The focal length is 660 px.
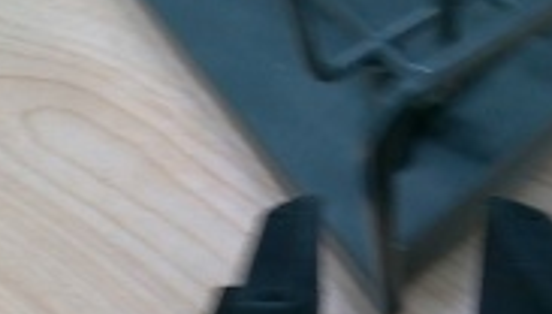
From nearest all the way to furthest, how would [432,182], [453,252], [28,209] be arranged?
[432,182]
[453,252]
[28,209]

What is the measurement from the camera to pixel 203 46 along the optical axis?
0.17m

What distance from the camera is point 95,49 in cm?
18.8

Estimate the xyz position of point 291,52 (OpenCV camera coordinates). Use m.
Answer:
(0.004, -0.023, 0.153)

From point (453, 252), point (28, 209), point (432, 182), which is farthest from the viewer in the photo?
point (28, 209)

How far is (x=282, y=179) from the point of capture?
0.14 meters

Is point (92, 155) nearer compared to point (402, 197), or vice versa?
point (402, 197)

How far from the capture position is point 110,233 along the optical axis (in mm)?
151

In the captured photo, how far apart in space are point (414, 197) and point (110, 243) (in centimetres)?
7.8

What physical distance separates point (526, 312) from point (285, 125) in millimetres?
73

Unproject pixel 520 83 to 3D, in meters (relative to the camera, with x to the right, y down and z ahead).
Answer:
(0.038, -0.012, 0.100)

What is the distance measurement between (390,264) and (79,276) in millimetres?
80

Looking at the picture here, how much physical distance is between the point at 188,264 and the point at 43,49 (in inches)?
3.36

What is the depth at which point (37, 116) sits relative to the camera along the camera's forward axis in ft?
0.58

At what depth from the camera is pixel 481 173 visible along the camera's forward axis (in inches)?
3.82

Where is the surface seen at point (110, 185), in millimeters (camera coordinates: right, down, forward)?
(-38, 7, 159)

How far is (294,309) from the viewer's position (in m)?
0.07

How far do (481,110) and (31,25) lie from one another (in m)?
0.14

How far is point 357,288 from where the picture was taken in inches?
4.94

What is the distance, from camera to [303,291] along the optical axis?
7.6cm

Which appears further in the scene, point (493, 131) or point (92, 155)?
point (92, 155)

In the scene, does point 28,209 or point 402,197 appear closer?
point 402,197

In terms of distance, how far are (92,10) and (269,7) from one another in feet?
0.20
